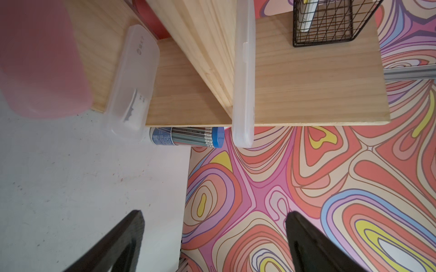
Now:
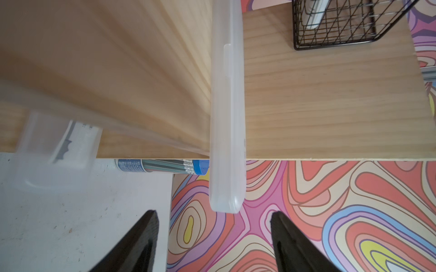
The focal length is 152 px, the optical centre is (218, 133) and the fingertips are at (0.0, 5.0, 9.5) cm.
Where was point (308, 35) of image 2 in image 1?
[303, 36]
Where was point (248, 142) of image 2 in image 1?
[256, 112]
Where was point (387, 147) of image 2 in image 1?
[353, 114]
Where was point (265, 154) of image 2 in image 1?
[268, 120]
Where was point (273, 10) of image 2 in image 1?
[279, 17]
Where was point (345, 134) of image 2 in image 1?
[325, 106]
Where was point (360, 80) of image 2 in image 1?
[338, 69]
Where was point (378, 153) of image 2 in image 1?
[346, 119]
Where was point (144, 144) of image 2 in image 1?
[180, 115]
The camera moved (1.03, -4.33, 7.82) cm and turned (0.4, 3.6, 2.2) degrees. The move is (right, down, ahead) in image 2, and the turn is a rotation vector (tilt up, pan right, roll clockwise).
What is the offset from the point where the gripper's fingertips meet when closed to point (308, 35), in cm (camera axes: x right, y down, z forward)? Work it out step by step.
Match in image 1: (303, 36)
Lens distortion: small
With the camera's turn undone = (303, 36) rotated by (-0.4, -3.6, -2.2) degrees = (287, 38)
Shift in x = 287 − 308 = -21 px
Pixels from centre = 287 − 218 = 69 px
Depth = (focal length × move right − pixels from centre × move ahead) ÷ shift = (152 × 1.03 − 69 × 7.82) ÷ (-21) = (156.56 − 539.58) ÷ (-21) = -383.02 ÷ (-21) = 18.2 cm
Right of the camera ≈ 10.7 cm
Down from the camera ≈ -11.0 cm
Offset = (right, down, depth) − fingertips = (10.7, -11.0, 18.2) − (0.0, 5.0, 9.5) = (10.7, -16.0, 8.7) cm
Is that point where the fingertips would close? no
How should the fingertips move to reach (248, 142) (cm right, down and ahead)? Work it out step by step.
Match in image 1: (256, 112)
Lens distortion: small, but non-square pixels can throw off triangulation
Estimated depth ≈ 18.2 cm
Right of the camera = (x − centre x) × depth ÷ focal length = (248 − 218) × 18.2 ÷ 152 = 3.6 cm
Down from the camera = (y − centre y) × depth ÷ focal length = (142 − 133) × 18.2 ÷ 152 = 1.1 cm
Offset = (right, down, depth) − fingertips = (3.6, 1.1, 18.2) − (0.0, 5.0, 9.5) = (3.6, -3.9, 8.7) cm
Is that point where the fingertips would close? no
